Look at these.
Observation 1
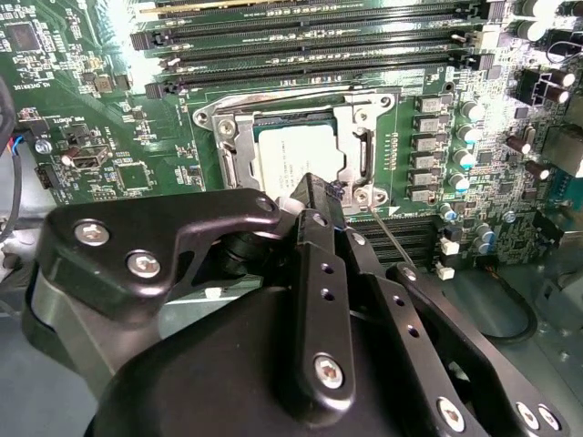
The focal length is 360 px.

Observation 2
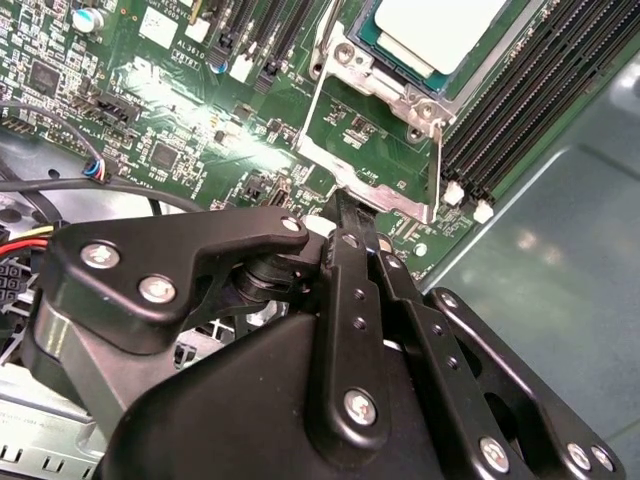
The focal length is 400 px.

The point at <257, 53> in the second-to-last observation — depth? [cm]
approx. 16.8 cm
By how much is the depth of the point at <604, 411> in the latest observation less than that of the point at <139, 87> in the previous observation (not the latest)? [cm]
4.8 cm
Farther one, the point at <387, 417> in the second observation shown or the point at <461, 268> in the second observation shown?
the point at <461, 268> in the second observation shown
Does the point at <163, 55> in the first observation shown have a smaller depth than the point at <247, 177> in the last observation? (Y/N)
Y
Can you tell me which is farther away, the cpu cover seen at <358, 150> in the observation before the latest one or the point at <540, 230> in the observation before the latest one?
the point at <540, 230> in the observation before the latest one
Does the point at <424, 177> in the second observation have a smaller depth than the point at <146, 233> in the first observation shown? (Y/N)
N
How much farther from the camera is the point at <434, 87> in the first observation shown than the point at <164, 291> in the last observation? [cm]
11.2 cm
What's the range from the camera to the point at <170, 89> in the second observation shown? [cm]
approx. 17.9 cm
